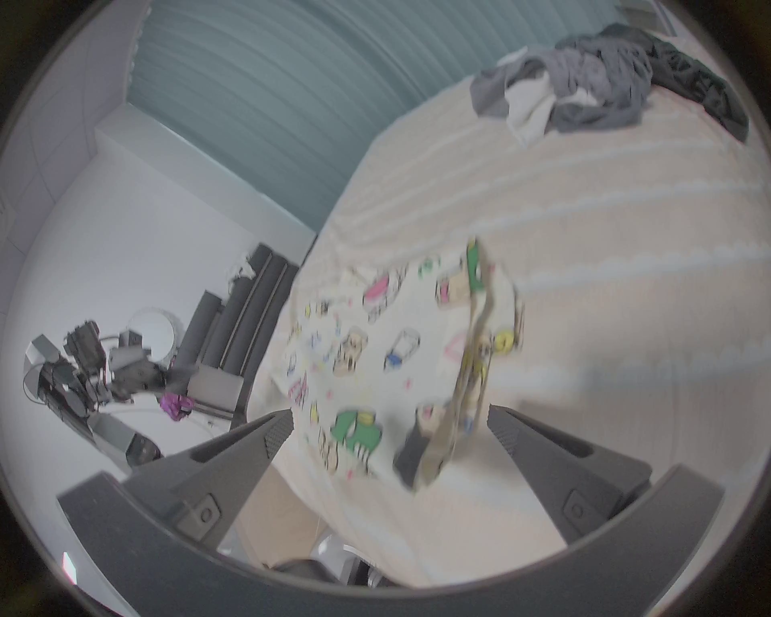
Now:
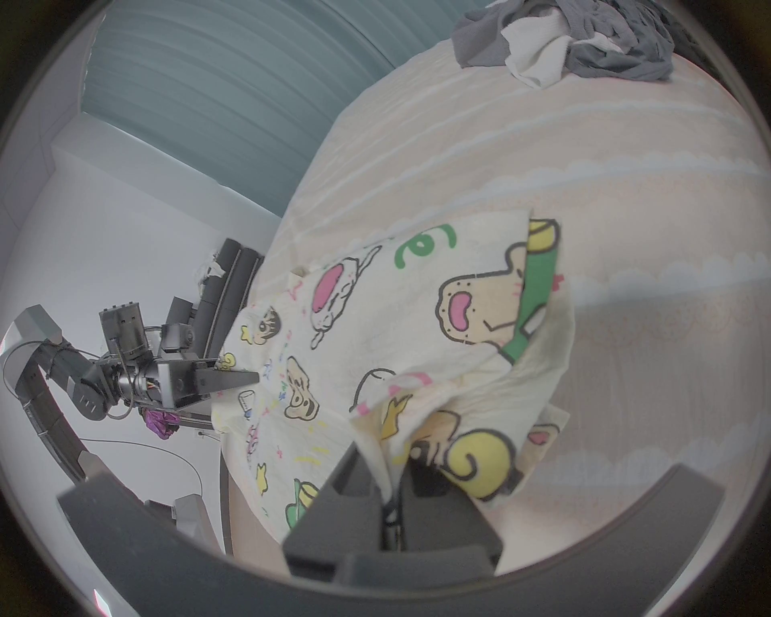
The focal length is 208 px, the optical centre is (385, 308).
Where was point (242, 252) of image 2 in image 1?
[272, 258]
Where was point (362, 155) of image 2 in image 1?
[394, 188]
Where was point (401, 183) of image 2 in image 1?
[422, 217]
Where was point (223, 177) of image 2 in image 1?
[261, 186]
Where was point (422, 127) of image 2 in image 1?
[441, 174]
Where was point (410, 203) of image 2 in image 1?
[427, 232]
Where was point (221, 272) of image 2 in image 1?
[251, 274]
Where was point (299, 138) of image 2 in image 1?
[335, 158]
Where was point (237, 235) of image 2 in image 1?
[269, 241]
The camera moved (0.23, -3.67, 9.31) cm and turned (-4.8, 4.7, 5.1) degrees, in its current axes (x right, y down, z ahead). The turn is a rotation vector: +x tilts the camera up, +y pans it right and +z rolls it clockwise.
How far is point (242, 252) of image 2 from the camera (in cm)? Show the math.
In image 1: (272, 258)
Lens distortion: too large to triangulate
Depth ≈ 162.2 cm
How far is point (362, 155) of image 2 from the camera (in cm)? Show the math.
In image 1: (394, 188)
Lens distortion: too large to triangulate
Depth ≈ 30.9 cm
